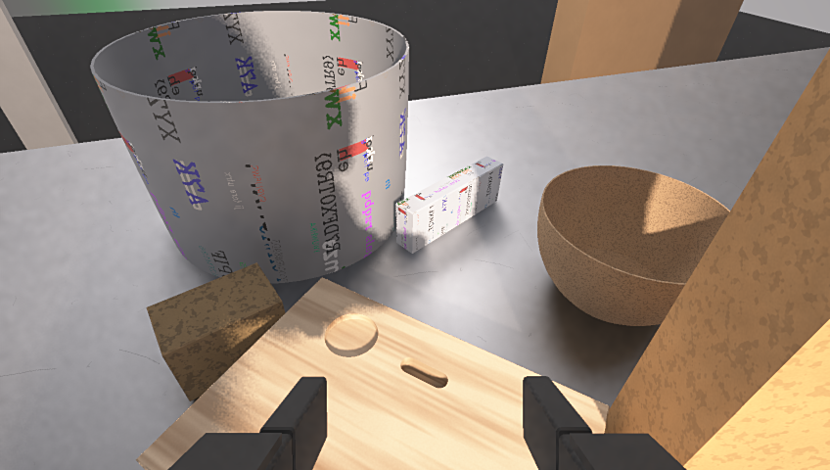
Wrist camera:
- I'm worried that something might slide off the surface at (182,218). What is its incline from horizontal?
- 88 degrees
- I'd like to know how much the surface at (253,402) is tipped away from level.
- 0 degrees
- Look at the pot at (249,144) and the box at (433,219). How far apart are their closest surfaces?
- 7 mm
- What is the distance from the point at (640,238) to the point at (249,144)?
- 287 mm
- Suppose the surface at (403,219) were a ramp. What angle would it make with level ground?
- 90 degrees
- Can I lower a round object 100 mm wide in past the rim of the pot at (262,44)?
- yes
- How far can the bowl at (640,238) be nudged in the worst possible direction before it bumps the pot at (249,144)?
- 106 mm
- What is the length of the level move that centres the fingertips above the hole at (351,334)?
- 76 mm
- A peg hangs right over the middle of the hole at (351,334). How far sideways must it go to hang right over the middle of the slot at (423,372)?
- 43 mm
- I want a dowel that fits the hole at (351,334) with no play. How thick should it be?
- 28 mm
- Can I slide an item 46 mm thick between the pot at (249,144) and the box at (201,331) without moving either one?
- no
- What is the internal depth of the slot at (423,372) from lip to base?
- 10 mm
